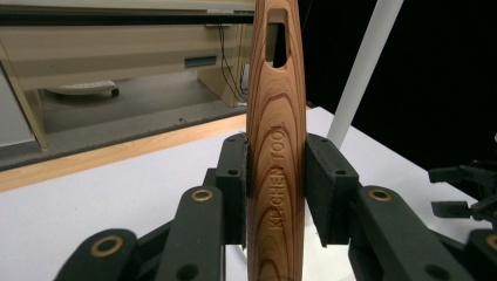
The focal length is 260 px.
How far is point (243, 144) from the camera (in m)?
0.097
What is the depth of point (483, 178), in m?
0.364
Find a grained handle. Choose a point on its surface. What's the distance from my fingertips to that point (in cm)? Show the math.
Where the fingertips would meet: pixel (270, 157), depth ≈ 11.4 cm
Grained handle: pixel (277, 96), depth ≈ 9.3 cm
Ahead = object depth - fingertip depth = 9.3 - 11.4 = -2.1 cm
Right of the fingertips ≈ 0.1 cm
Down from the fingertips ≈ -2.4 cm
Total distance = √(ahead² + right² + down²) = √((-2.1)² + 0.1² + (-2.4)²) = 3.2 cm
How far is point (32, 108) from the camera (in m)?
1.247
